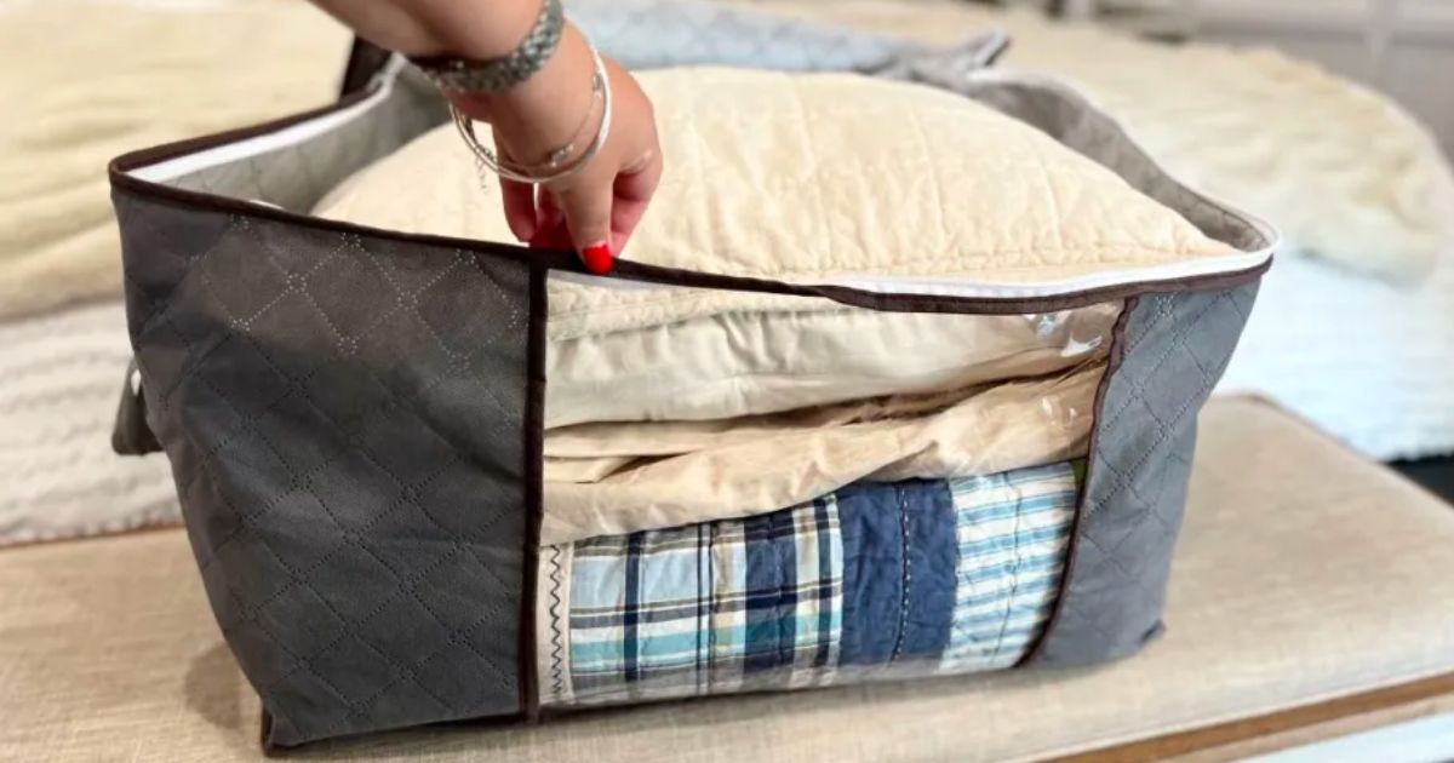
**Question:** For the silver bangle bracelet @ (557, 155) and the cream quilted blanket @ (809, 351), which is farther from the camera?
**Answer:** The cream quilted blanket is deeper.

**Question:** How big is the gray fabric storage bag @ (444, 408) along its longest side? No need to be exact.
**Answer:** Maybe 22 inches.

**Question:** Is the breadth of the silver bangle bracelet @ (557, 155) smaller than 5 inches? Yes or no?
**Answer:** yes

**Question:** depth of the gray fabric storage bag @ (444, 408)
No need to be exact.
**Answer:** The camera is 33 inches from the gray fabric storage bag @ (444, 408).

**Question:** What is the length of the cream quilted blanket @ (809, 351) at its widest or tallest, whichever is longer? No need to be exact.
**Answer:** Best guess, 19 inches.

